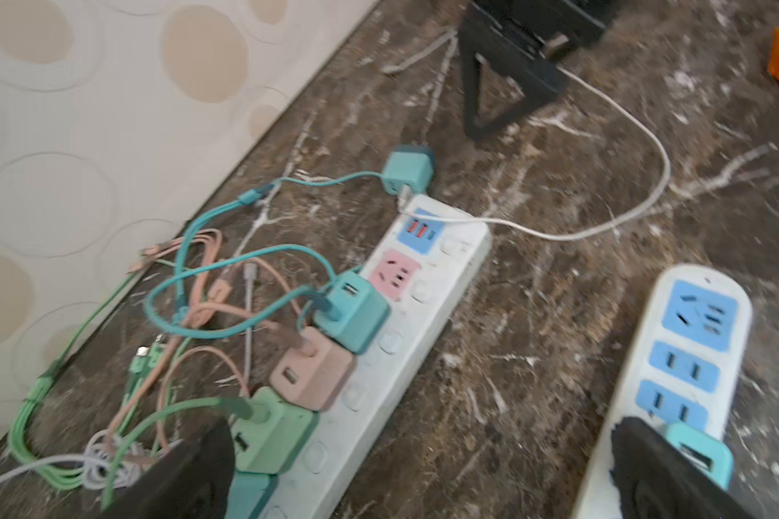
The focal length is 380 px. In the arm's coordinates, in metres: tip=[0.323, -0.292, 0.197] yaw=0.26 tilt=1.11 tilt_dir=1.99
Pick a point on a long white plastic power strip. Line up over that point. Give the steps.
Long white plastic power strip: at (312, 483)
Where the gripper would land: (509, 483)
Error right in the picture ≈ -0.123 m
Error up in the picture ≈ 0.002 m
Picture right, in the arm's axes = (cos(yaw), sin(yaw)) = (cos(0.26), sin(0.26)) = (0.966, 0.257)
Picture up, in the arm's axes = (-sin(yaw), cos(yaw)) = (-0.257, 0.966)
Move = error right × picture right + error up × picture up = -0.123 × (0.966, 0.257) + 0.002 × (-0.257, 0.966) = (-0.119, -0.030) m
Goal = tip + move = (0.323, -0.292) + (-0.119, -0.030) = (0.204, -0.322) m
Distance to move = √((-0.119)² + (-0.030)²) = 0.123 m
Already lined up (within 0.02 m)? 0.123 ≥ 0.02, so no
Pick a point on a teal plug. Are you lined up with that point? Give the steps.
Teal plug: at (704, 450)
Where the gripper would land: (509, 483)
Error right in the picture ≈ 0.093 m
Error up in the picture ≈ 0.006 m
Picture right, in the arm's axes = (cos(yaw), sin(yaw)) = (cos(0.26), sin(0.26)) = (0.966, 0.257)
Picture up, in the arm's axes = (-sin(yaw), cos(yaw)) = (-0.257, 0.966)
Move = error right × picture right + error up × picture up = 0.093 × (0.966, 0.257) + 0.006 × (-0.257, 0.966) = (0.088, 0.030) m
Goal = tip + move = (0.323, -0.292) + (0.088, 0.030) = (0.411, -0.262) m
Distance to move = √(0.088² + 0.030²) = 0.093 m
Lined up (within 0.02 m)? 0.093 ≥ 0.02, so no
